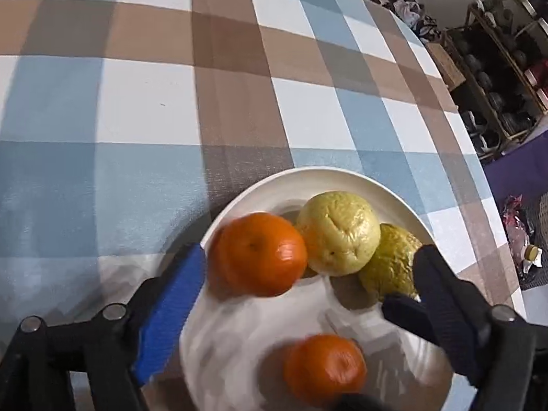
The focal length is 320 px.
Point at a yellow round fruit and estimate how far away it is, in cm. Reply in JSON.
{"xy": [338, 226], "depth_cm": 15.6}
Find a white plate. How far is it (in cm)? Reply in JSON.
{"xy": [231, 339], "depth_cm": 14.1}
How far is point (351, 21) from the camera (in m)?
0.378
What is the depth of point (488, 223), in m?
0.347
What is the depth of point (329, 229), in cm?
15.5
